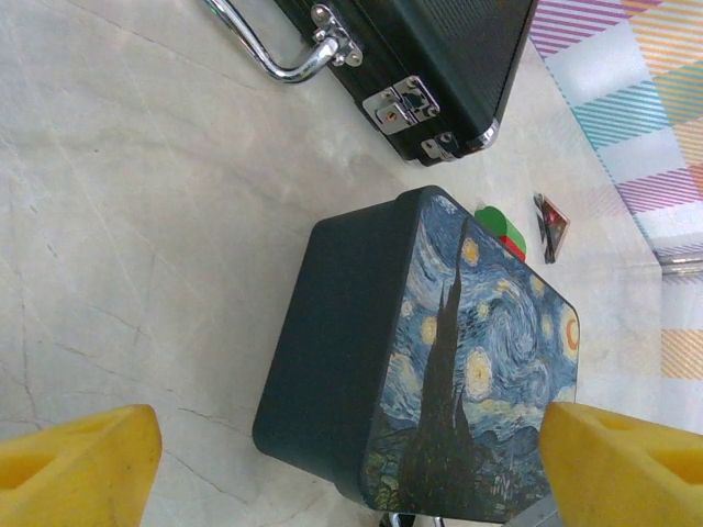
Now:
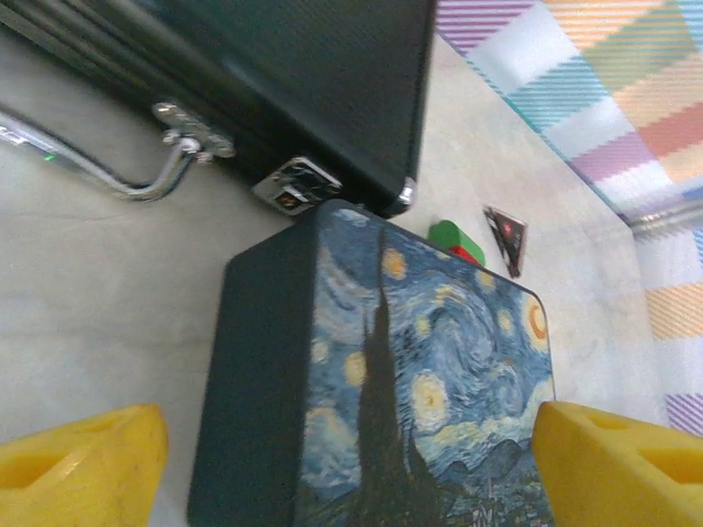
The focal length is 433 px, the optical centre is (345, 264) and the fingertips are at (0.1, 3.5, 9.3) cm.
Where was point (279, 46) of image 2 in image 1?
out of view
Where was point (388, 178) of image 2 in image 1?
[477, 112]
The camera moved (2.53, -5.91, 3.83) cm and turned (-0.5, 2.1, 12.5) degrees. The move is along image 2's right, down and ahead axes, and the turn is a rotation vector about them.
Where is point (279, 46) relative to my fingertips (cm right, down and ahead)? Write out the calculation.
Same point in image 1: out of view, so can't triangulate
Depth by eye ~ 17.4 cm
Right of the camera = (x - centre x) * depth / focal length = (279 - 345) * 17.4 / 433 = -2.7 cm
Down from the camera = (y - centre y) * depth / focal length = (46 - 264) * 17.4 / 433 = -8.8 cm
Offset = (right, down, depth) - fingertips = (-2.7, -8.8, 17.4) - (0.1, 3.5, 9.3) = (-2.8, -12.3, 8.1) cm
Between the fingers? no
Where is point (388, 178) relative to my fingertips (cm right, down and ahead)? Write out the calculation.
Same point in image 1: (477, 112)
Lens distortion: small
Corrected for the turn = (477, 112) rotated by (0.5, -2.1, -12.5) degrees = (424, 86)
Disparity in y = 86 - 178 = -92 px
Pixels from centre = 86 - 264 = -178 px
Depth = (focal length * move down - pixels from centre * move ahead) / disparity = (433 * (-5.91) - (-178) * 3.83) / (-92) = (-2559.03 - (-681.74)) / (-92) = -1877.29 / (-92) = 20.4 cm
Right of the camera = (x - centre x) * depth / focal length = (388 - 345) * 20.4 / 433 = 2.0 cm
Down from the camera = (y - centre y) * depth / focal length = (178 - 264) * 20.4 / 433 = -4.1 cm
Offset = (right, down, depth) - fingertips = (2.0, -4.1, 20.4) - (0.1, 3.5, 9.3) = (1.9, -7.6, 11.1) cm
Between the fingers? no
